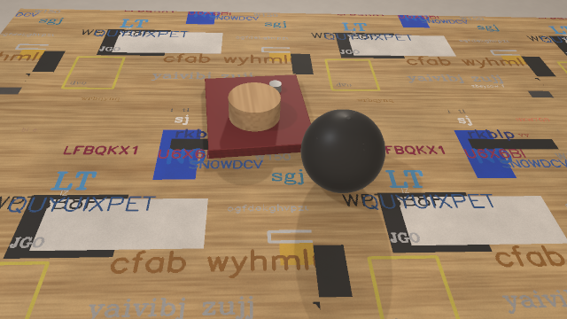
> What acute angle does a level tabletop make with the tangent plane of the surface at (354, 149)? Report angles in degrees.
48
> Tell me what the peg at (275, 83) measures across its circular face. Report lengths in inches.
0.4
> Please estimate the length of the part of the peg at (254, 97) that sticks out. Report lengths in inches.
0.7
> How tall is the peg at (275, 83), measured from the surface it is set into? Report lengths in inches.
0.3
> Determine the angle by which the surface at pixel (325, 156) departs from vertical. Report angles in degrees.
27
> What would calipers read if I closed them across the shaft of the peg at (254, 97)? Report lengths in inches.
1.6
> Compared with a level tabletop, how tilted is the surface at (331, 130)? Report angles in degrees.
30
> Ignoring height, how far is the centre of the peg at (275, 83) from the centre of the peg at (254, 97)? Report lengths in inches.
1.6
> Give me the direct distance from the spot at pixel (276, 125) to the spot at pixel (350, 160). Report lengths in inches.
3.7
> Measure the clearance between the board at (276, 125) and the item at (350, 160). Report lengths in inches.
0.5
